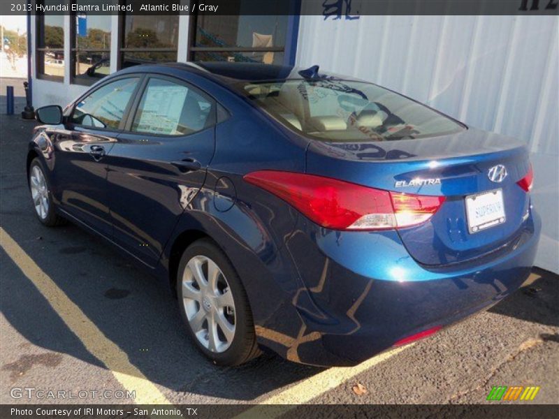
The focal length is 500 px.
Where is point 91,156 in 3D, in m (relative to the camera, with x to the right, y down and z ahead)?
(-1.37, -0.39, 3.64)

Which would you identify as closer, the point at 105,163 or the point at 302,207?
the point at 302,207

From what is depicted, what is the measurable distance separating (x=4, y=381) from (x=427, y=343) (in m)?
2.36

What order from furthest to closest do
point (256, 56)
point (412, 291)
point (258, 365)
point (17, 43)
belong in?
point (17, 43), point (256, 56), point (258, 365), point (412, 291)

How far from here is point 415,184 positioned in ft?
6.71

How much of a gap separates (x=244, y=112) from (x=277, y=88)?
0.41 metres

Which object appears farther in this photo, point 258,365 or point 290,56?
point 290,56

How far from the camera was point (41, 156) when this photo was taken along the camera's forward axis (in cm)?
454

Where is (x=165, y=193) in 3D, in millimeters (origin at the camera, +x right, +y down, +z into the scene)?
(-657, -90, 2855)

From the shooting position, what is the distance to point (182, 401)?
97.6 inches

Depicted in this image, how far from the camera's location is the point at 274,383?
8.62ft

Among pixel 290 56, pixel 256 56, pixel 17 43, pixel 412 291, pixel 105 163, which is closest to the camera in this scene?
pixel 412 291

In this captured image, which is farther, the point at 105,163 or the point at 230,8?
the point at 230,8

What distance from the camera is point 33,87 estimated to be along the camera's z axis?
1413cm

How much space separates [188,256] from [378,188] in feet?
3.98

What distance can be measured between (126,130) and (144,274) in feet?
3.35

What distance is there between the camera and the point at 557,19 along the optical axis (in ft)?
13.2

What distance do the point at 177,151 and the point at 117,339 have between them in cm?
119

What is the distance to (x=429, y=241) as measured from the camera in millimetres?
2094

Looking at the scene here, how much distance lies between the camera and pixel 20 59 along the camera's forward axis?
1821 inches

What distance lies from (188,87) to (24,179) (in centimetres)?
471

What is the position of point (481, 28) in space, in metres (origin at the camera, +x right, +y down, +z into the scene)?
(1.83, -1.64, 4.50)

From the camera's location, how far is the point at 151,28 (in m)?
10.2
